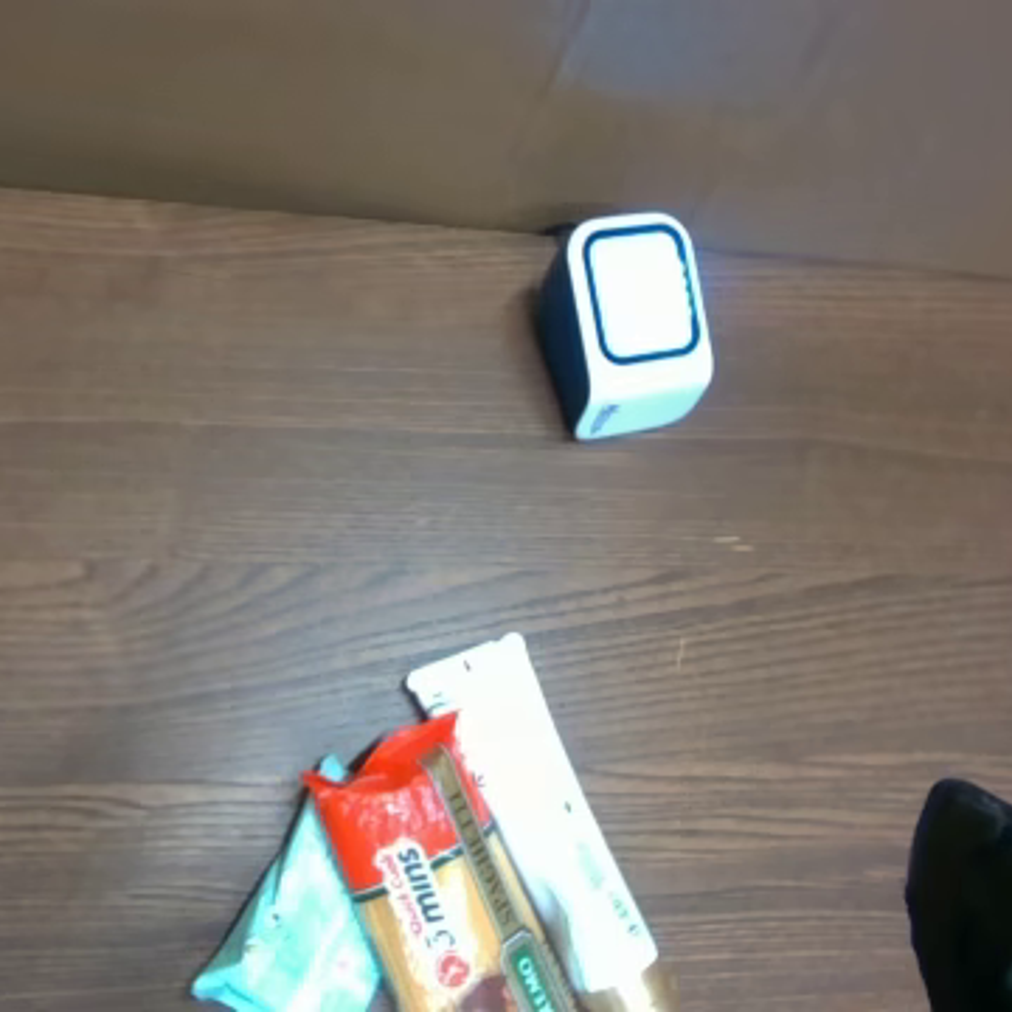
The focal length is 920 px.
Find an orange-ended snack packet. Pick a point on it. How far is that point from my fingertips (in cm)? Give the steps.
Where the fingertips would meet: at (407, 831), depth ≈ 9.5 cm
Orange-ended snack packet: at (445, 912), depth ≈ 45.0 cm
Ahead = object depth - fingertip depth = 45.0 - 9.5 = 35.5 cm
Right of the fingertips ≈ 1.5 cm
Down from the fingertips ≈ 16.6 cm
Straight-line distance = sqrt(ahead^2 + right^2 + down^2) = sqrt(35.5^2 + 1.5^2 + 16.6^2) = 39.2 cm
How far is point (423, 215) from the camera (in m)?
0.652
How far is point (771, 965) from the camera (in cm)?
52.1
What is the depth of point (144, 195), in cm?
61.8
